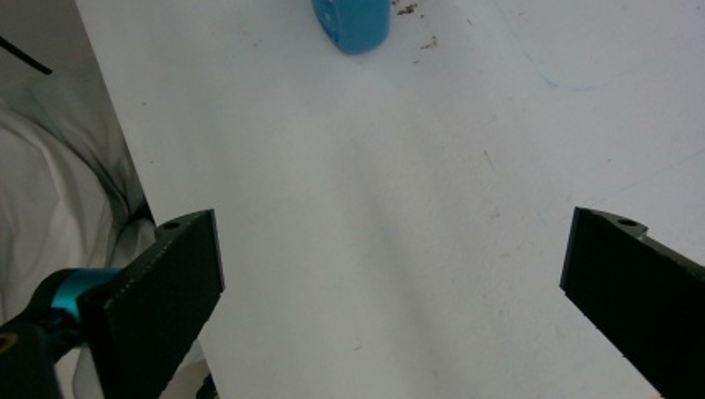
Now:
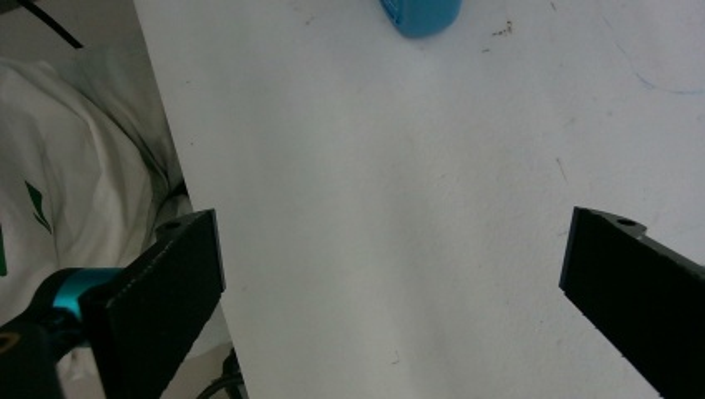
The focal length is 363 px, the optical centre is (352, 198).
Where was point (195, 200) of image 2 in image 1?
[158, 216]
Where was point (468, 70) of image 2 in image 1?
[402, 80]
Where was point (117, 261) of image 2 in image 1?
hidden
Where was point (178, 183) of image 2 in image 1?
[139, 205]
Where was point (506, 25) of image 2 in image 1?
[431, 40]
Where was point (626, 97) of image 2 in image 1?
[535, 95]
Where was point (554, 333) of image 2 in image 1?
[496, 305]
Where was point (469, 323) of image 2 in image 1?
[421, 305]
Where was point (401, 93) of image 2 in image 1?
[345, 103]
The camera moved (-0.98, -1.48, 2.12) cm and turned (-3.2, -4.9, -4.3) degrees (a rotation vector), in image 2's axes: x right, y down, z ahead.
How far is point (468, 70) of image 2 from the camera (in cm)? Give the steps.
Same point in image 1: (402, 80)
Lens distortion: small
With the camera's turn undone = (402, 80) rotated by (3.2, 4.9, 4.3) degrees = (445, 60)
Parallax in x = 445 - 468 = -23 px
Pixels from centre = 445 - 352 = 93 px
Depth = (focal length * move right - pixels from centre * move ahead) / parallax = (363 * (-0.98) - 93 * 2.12) / (-23) = (-355.74 - 197.16) / (-23) = -552.9 / (-23) = 24.0 cm
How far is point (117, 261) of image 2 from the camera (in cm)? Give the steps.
Same point in image 1: hidden, so can't triangulate
Depth ≈ 35.5 cm
